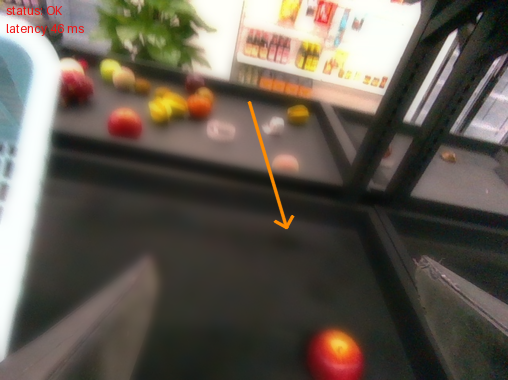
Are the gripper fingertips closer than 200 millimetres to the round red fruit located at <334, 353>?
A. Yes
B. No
B
